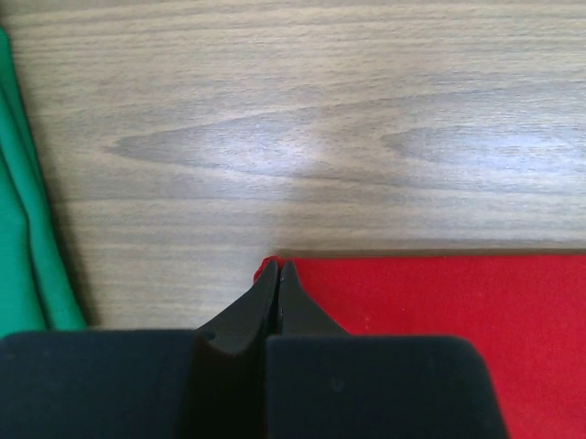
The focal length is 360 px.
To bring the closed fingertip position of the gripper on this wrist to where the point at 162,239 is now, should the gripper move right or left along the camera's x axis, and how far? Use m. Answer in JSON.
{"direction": "left", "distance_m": 0.057}

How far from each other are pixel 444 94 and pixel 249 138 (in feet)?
0.266

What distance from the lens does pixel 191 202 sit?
162mm

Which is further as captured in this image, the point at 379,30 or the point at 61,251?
the point at 61,251

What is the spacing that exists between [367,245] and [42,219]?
14.4 cm

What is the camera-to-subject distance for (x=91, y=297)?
179 millimetres

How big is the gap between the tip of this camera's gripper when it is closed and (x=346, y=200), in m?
0.039

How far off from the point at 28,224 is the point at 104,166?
4.0 centimetres

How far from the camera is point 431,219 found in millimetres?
153

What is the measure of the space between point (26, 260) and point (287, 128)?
0.420ft

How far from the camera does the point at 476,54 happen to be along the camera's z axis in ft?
0.449

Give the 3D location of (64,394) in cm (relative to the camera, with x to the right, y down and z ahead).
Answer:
(-2.0, 1.5, 3.1)

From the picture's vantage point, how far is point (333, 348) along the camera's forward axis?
33 mm

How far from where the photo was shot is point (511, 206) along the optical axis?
0.148 m

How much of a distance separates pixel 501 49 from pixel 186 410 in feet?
0.524

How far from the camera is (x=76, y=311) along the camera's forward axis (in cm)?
16.8

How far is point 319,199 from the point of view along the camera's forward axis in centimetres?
15.6

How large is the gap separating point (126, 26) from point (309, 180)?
0.100 m

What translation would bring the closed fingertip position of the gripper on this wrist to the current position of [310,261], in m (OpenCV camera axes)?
(0.013, 0.000, 0.012)

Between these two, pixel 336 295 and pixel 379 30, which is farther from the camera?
pixel 336 295

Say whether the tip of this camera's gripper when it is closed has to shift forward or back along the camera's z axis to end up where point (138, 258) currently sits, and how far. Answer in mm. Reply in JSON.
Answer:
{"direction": "forward", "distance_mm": 22}

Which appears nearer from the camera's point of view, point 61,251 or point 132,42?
point 132,42

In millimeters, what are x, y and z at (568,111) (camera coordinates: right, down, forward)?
(106, -44, 138)

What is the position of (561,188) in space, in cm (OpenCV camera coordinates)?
(10.9, -1.5, 14.5)

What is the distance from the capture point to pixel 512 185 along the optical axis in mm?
146
